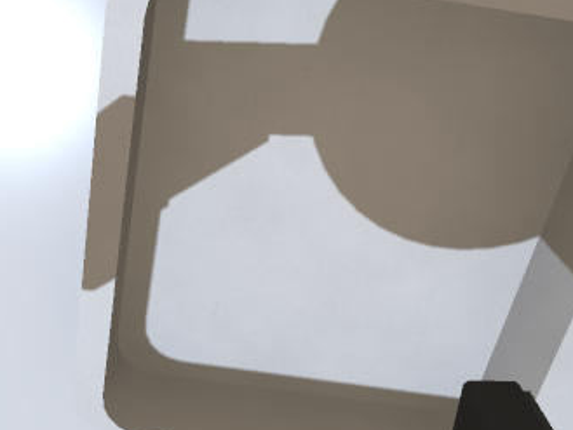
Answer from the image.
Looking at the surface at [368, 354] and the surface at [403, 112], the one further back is the surface at [368, 354].
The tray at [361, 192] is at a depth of 16.0 cm.
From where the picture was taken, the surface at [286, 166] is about 15.5 cm away.
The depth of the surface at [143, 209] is 15.7 cm.
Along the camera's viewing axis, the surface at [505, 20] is 14.3 cm out.
